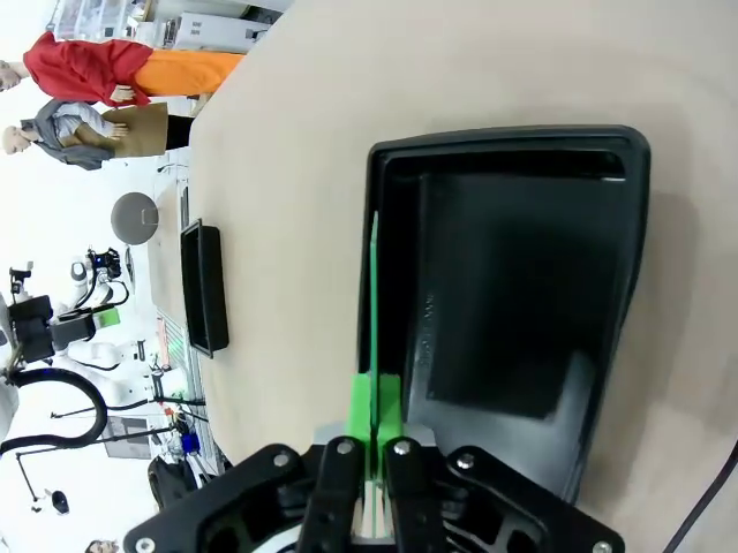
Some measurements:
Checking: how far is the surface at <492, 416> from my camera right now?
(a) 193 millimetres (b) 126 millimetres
(a)

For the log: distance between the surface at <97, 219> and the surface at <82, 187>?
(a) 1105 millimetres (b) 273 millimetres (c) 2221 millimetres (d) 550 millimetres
(b)

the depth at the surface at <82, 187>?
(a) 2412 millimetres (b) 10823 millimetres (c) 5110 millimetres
(a)

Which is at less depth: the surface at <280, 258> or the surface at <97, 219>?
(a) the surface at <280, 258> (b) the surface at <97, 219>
(a)

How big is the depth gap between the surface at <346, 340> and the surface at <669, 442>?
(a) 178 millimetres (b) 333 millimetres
(a)

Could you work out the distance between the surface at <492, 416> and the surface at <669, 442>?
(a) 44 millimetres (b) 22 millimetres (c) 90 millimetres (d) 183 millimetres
(c)

